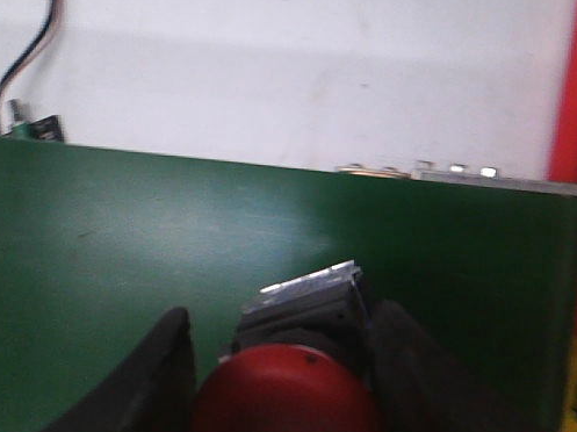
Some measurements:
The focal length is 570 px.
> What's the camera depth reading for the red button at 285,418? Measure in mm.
Estimated at 94 millimeters.
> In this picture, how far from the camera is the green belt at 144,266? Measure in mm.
I'd estimate 263 millimeters.
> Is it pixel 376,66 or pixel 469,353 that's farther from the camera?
The farther one is pixel 376,66.
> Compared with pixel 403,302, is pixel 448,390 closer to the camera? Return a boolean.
True
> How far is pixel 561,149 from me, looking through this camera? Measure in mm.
Estimated at 282 millimeters.
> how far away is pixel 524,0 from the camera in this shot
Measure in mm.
Approximately 317 millimeters.
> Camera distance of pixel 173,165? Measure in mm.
About 261 millimeters.
